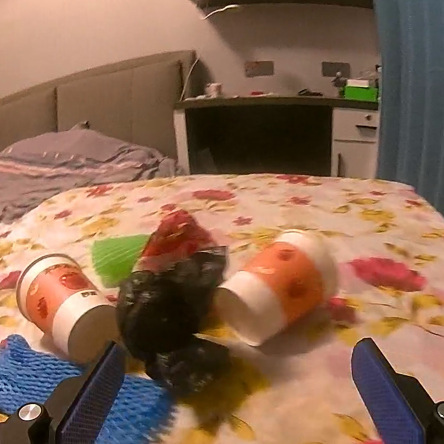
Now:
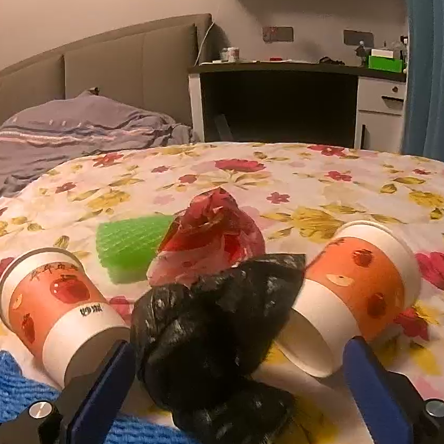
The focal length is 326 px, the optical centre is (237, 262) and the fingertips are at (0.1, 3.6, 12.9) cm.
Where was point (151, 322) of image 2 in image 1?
[129, 293]
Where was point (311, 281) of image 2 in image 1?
[245, 271]
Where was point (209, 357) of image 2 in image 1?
[167, 314]
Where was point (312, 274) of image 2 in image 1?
[246, 267]
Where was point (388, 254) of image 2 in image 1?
[308, 252]
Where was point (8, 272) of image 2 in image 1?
[25, 271]
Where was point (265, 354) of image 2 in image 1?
[213, 325]
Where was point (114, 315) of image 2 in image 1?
[104, 298]
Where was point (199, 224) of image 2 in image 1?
[167, 235]
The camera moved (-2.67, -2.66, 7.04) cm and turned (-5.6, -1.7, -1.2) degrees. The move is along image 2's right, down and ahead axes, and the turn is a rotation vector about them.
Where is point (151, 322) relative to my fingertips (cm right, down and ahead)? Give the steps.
Match in image 1: (129, 293)
Lens distortion: small
Corrected for the turn = (129, 293) rotated by (5.6, 1.7, 1.2) degrees = (140, 259)
Parallax in y = 259 - 322 = -63 px
Pixels from centre = 259 - 262 = -3 px
Depth = (focal length * move down - pixels from centre * move ahead) / parallax = (326 * (-2.66) - (-3) * 7.04) / (-63) = (-867.16 - (-21.12)) / (-63) = -846.04 / (-63) = 13.4 cm
Right of the camera ≈ -3.7 cm
Down from the camera ≈ 2.6 cm
Offset = (right, down, depth) - fingertips = (-3.7, 2.6, 13.4) - (0.1, 3.6, 12.9) = (-3.8, -1.0, 0.5) cm
Between the fingers? maybe
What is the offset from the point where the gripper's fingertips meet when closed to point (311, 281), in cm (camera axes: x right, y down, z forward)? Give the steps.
Match in image 1: (245, 271)
Lens distortion: small
Corrected for the turn = (245, 271) rotated by (5.6, 1.7, 1.2) degrees = (255, 239)
Parallax in x = 255 - 311 = -56 px
Pixels from centre = 255 - 237 = 18 px
Depth = (focal length * move right - pixels from centre * move ahead) / parallax = (326 * (-2.67) - 18 * 7.04) / (-56) = (-870.42 - 126.72) / (-56) = -997.14 / (-56) = 17.8 cm
Right of the camera ≈ 4.2 cm
Down from the camera ≈ 1.1 cm
Offset = (right, down, depth) - fingertips = (4.2, 1.1, 17.8) - (0.1, 3.6, 12.9) = (4.1, -2.5, 4.9) cm
Between the fingers? no
